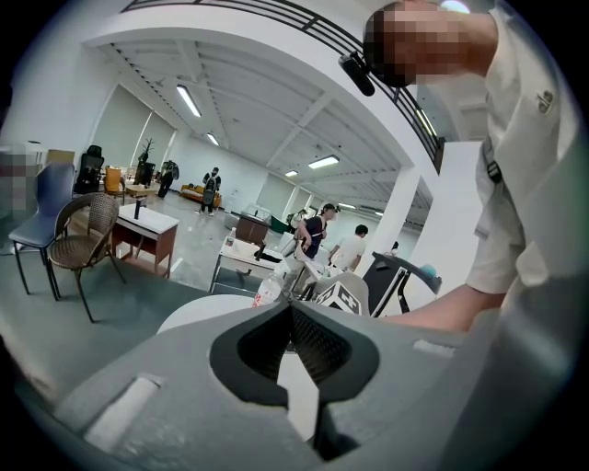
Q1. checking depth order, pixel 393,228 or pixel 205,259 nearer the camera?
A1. pixel 393,228

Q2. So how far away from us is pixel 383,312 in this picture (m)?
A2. 1.02 meters

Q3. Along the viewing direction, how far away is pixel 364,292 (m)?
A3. 0.98 meters

